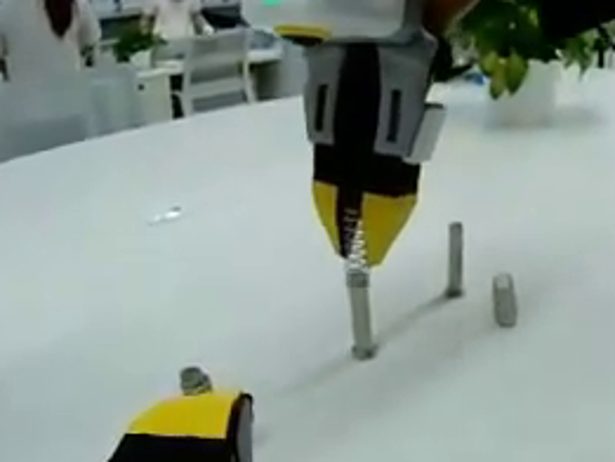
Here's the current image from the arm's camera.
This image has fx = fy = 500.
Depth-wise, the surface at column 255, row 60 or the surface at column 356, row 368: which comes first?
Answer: The surface at column 356, row 368 is in front.
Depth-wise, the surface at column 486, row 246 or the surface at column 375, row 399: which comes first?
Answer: The surface at column 375, row 399 is in front.
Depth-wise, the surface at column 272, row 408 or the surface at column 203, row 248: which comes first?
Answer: The surface at column 272, row 408 is in front.
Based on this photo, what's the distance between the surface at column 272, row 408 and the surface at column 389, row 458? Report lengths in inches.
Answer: 3.1 inches
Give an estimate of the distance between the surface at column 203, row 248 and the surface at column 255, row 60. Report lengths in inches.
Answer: approx 119.3 inches
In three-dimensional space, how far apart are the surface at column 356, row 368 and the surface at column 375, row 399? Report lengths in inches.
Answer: About 1.3 inches.
